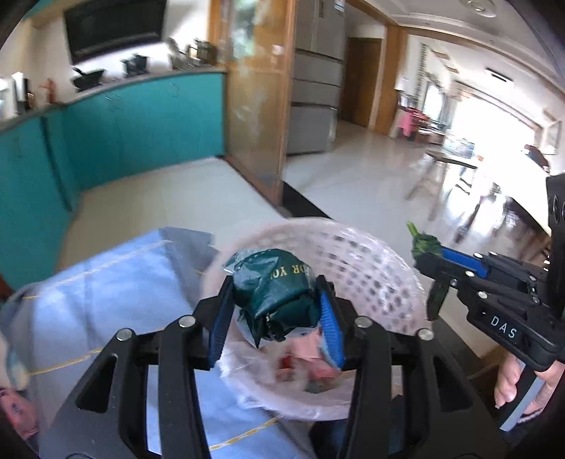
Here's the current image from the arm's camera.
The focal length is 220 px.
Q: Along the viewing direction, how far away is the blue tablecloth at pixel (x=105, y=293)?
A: 0.24 m
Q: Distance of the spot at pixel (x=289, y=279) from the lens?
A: 0.10 m
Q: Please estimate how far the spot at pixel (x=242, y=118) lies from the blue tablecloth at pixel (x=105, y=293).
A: 1.35 m
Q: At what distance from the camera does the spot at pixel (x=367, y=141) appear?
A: 2.85 m
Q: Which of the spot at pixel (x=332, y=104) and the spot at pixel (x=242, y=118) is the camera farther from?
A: the spot at pixel (x=332, y=104)
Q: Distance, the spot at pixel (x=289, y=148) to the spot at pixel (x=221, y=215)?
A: 1.06 m
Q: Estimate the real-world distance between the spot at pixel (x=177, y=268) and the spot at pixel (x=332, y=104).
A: 2.06 m
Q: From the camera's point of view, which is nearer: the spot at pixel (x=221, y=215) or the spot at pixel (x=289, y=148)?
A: the spot at pixel (x=221, y=215)
